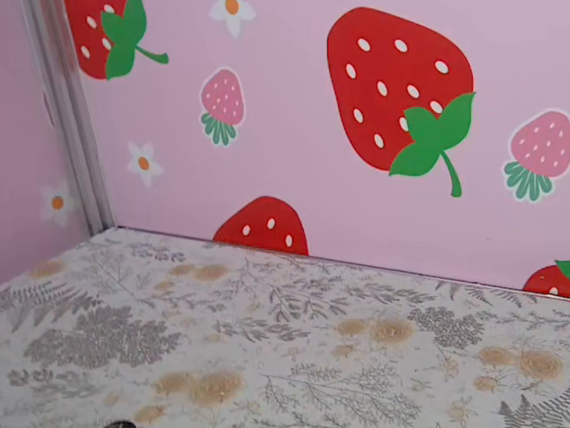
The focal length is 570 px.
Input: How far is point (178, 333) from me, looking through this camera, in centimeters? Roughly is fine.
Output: The camera is separated from point (178, 333) by 62 cm.
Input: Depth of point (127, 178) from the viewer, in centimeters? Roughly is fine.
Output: Along the camera's viewing axis, point (127, 178) is 91 cm out.
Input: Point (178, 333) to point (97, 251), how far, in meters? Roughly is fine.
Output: The distance of point (178, 333) from point (97, 251) is about 0.27 m.
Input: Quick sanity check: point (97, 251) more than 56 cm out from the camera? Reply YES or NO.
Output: YES.
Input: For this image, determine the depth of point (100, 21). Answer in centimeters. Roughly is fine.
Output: From the viewpoint of this photo, point (100, 21) is 83 cm away.
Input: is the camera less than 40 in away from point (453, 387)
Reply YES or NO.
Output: YES.
